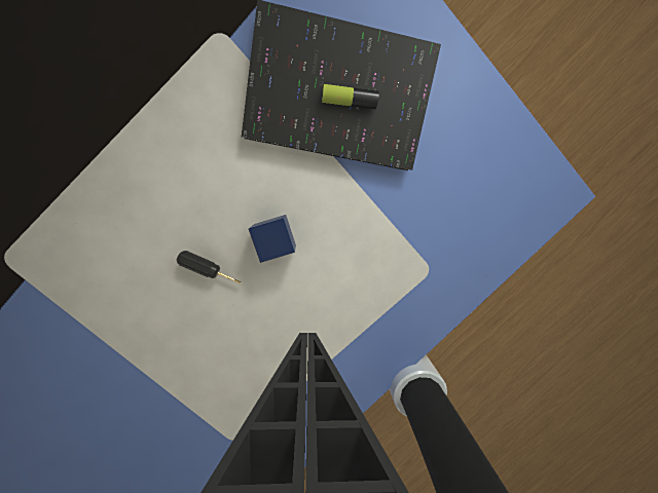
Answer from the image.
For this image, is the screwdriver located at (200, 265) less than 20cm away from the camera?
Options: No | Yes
No
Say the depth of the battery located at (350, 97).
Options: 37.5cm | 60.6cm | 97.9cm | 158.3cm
37.5cm
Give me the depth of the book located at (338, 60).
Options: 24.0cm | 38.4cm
38.4cm
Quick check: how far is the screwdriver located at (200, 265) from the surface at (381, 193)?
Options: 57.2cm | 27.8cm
27.8cm
